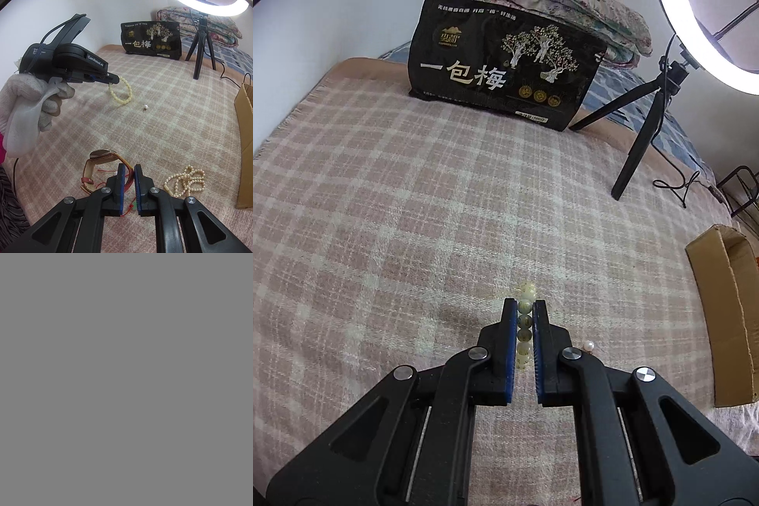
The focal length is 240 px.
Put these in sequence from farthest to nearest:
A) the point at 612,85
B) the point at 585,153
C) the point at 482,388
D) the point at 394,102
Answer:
the point at 612,85, the point at 585,153, the point at 394,102, the point at 482,388

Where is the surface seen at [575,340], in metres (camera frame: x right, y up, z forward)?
(0.055, -0.071, 0.178)

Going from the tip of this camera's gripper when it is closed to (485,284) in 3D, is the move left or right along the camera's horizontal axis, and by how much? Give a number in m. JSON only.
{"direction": "left", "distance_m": 0.024}

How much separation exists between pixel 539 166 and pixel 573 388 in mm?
236

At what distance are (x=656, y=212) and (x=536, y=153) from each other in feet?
0.626

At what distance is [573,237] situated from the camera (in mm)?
225

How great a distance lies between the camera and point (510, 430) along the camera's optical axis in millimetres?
135

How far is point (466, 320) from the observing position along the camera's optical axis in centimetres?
16.3

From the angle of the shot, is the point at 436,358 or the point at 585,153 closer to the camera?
the point at 436,358

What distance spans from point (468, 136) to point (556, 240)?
0.504ft

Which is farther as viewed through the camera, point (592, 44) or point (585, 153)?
point (585, 153)

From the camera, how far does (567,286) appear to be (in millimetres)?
198

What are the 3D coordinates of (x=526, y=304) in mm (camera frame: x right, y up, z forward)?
(11, -27, 125)

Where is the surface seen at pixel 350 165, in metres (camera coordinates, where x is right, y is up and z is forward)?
(-0.154, 0.083, 0.187)

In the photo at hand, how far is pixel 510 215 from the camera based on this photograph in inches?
8.39

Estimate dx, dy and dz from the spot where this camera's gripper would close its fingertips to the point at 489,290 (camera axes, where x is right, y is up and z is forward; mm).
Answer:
(-21, 3, 46)

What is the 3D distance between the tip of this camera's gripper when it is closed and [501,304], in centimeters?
4.7

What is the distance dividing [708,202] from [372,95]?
26.32 inches

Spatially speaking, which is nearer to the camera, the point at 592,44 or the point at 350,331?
the point at 350,331

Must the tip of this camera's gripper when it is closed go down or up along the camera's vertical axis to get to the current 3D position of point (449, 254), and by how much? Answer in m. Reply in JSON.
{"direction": "up", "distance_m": 0.030}

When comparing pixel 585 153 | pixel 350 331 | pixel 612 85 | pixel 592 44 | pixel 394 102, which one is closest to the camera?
pixel 350 331

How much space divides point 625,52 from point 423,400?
1.133 meters

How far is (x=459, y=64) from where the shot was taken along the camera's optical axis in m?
0.222

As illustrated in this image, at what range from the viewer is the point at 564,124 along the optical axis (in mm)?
294

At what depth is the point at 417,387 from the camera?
0.067m

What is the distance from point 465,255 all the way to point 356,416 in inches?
5.71

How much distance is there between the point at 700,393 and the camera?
0.180m
